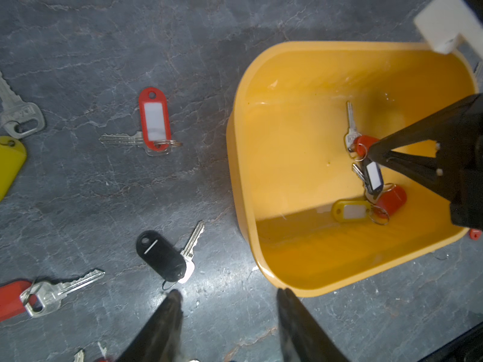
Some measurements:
1. What's the span of the black-tagged key at x=156, y=250 along its longest direction?
About 50 mm, I think.
2. Looking at the picture, what's the actual width of the red tag at x=154, y=112?
Maybe 22 mm.
3. how far is it the red tag at x=154, y=112 to the yellow-tagged key at x=349, y=210
They're about 219 mm apart.
